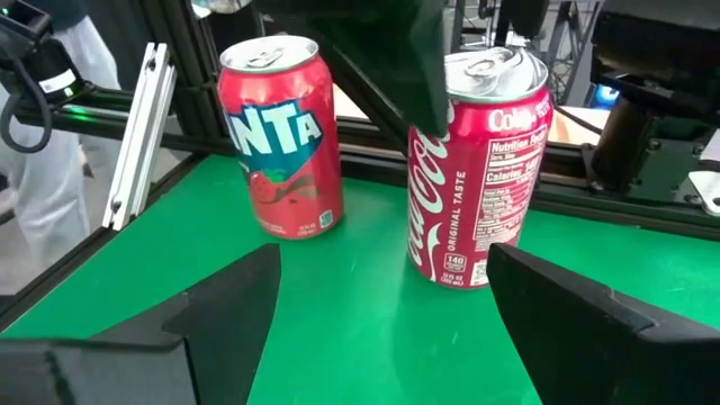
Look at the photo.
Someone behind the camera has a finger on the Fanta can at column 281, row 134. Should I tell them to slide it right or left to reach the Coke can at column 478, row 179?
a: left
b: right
b
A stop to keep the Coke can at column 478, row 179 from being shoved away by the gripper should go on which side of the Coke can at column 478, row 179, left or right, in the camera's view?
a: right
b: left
a
